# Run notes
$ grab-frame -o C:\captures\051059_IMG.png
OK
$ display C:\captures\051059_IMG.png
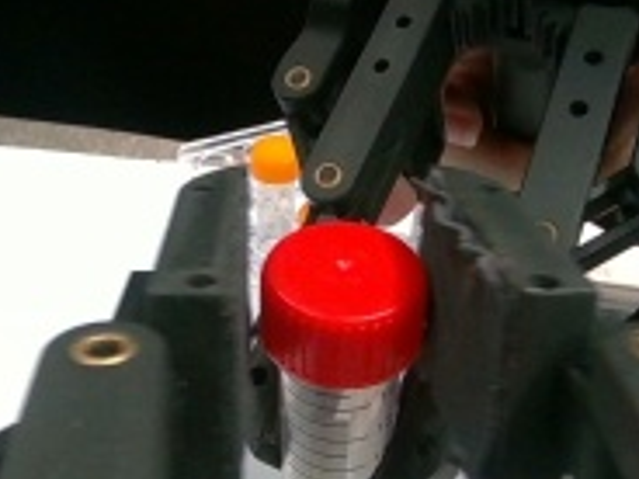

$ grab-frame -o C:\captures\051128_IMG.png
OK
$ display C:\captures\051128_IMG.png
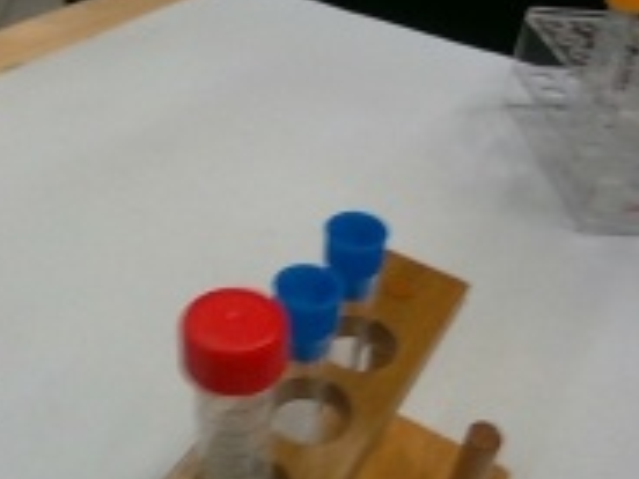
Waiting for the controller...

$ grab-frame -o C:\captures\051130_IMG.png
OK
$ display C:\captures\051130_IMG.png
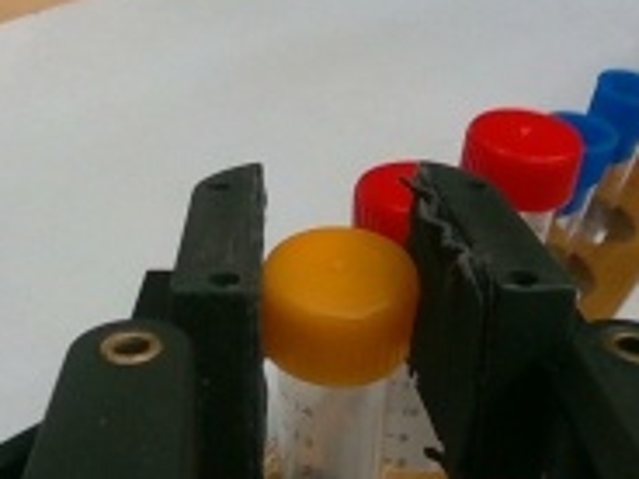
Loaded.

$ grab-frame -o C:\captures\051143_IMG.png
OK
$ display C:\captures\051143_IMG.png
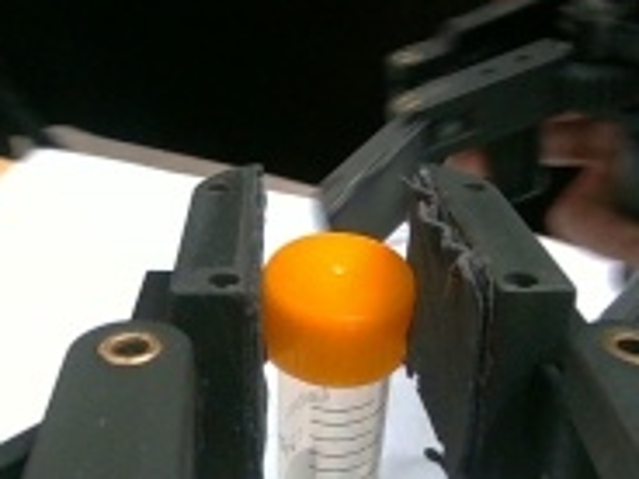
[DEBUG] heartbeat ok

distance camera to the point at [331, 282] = 9 cm
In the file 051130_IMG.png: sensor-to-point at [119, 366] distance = 7 cm
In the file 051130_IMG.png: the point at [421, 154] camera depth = 38 cm
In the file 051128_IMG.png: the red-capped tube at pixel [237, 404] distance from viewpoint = 14 cm
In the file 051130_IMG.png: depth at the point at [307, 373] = 9 cm
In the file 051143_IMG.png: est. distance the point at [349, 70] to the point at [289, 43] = 11 cm
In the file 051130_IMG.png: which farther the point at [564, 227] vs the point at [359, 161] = The point at [359, 161]
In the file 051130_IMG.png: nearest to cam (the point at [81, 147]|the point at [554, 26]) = The point at [81, 147]
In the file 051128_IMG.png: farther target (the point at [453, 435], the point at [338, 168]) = The point at [338, 168]
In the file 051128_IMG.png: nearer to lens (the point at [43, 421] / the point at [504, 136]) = The point at [43, 421]
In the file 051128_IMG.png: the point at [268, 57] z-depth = 58 cm
